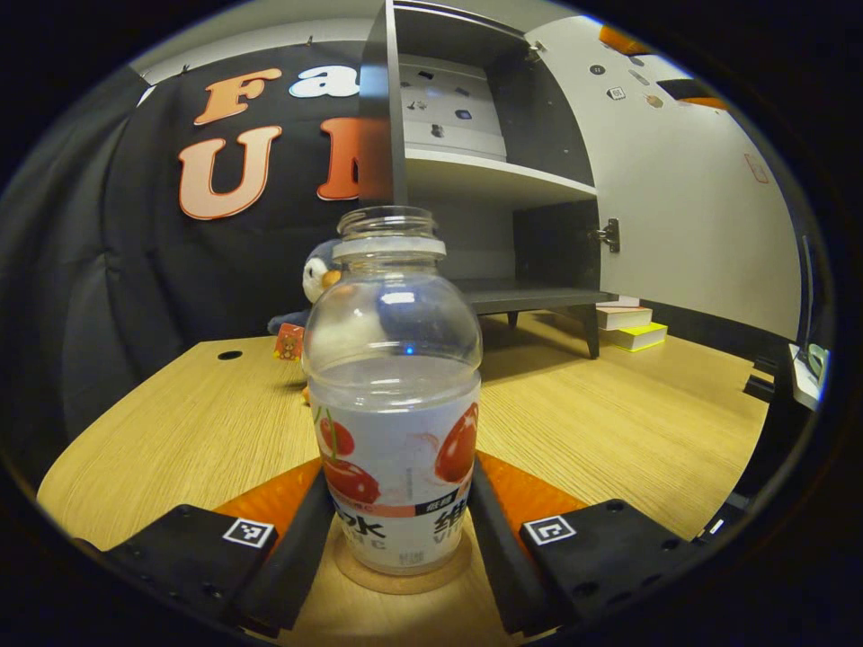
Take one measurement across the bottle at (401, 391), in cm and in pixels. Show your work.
Real size ≈ 5.9 cm
Edge pixels: (307, 389), (479, 393)
Apparent size = √((479 - 307)² + (393 - 389)²) = 172 px
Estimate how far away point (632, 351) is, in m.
0.430
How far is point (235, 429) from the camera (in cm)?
27.9
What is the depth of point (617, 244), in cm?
32.5
